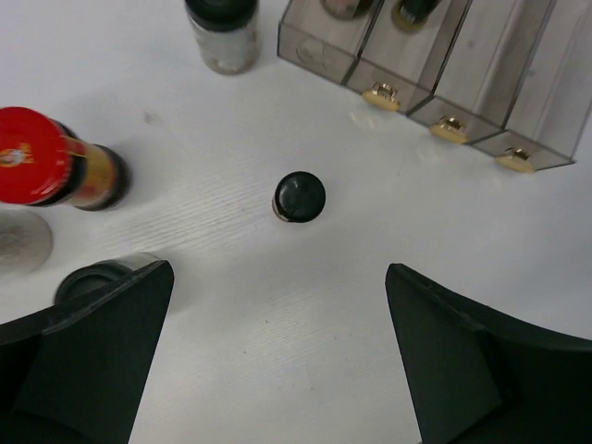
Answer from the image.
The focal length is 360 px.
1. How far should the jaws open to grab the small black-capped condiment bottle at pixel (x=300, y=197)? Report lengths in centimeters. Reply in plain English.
The physical width of the small black-capped condiment bottle at pixel (x=300, y=197) comes out to 4.1 cm.
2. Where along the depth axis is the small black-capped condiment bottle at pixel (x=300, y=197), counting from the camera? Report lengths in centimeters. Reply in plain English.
The distance from the camera to the small black-capped condiment bottle at pixel (x=300, y=197) is 28.1 cm.
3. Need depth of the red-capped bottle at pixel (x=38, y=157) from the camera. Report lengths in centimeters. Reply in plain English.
The red-capped bottle at pixel (x=38, y=157) appears at a camera distance of 23.8 cm.
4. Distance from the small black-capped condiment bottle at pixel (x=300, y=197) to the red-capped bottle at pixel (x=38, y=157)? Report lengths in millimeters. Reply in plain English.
The segment joining the red-capped bottle at pixel (x=38, y=157) and the small black-capped condiment bottle at pixel (x=300, y=197) has a length of 182 mm.
